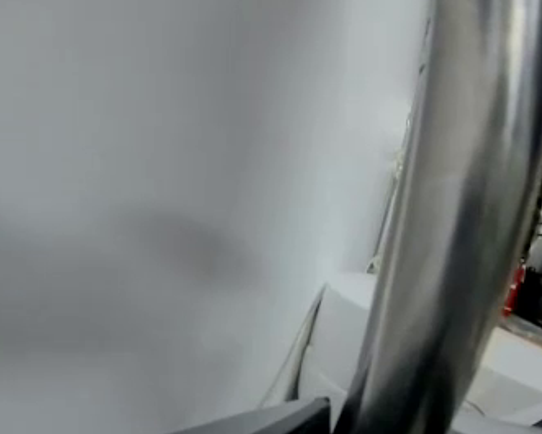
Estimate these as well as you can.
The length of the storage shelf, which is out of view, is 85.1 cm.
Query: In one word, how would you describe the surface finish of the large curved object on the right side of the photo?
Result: Shiny
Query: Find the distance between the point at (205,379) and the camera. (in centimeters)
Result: Roughly 14.5 cm.
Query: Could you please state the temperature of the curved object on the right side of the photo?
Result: Its temperature cannot be determined from the photo.
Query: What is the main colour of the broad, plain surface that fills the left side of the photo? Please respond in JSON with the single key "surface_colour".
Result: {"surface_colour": "grey"}
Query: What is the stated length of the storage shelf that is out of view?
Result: 85.1 cm
